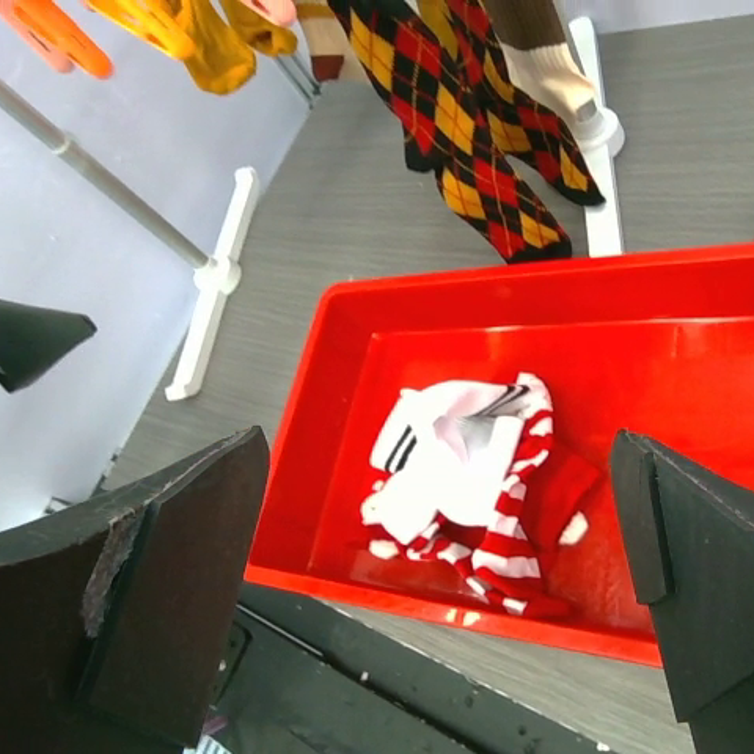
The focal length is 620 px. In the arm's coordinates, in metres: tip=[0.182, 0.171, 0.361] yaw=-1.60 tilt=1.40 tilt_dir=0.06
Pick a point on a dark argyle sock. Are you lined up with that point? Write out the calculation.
Dark argyle sock: at (448, 110)
Where the gripper would land if lowered vertically: (668, 625)
Error right in the picture ≈ -0.066 m
Error up in the picture ≈ 0.321 m
Picture right, in the arm's axes = (cos(yaw), sin(yaw)) = (cos(-1.60), sin(-1.60)) = (-0.029, -1.000)
Picture up, in the arm's axes = (-sin(yaw), cos(yaw)) = (1.000, -0.029)
Move = error right × picture right + error up × picture up = -0.066 × (-0.029, -1.000) + 0.321 × (1.000, -0.029) = (0.323, 0.057) m
New position = tip + move = (0.182, 0.171) + (0.323, 0.057) = (0.505, 0.228) m
Distance to move = √(0.323² + 0.057²) = 0.328 m
Lined up (within 0.02 m)? 0.328 ≥ 0.02, so no
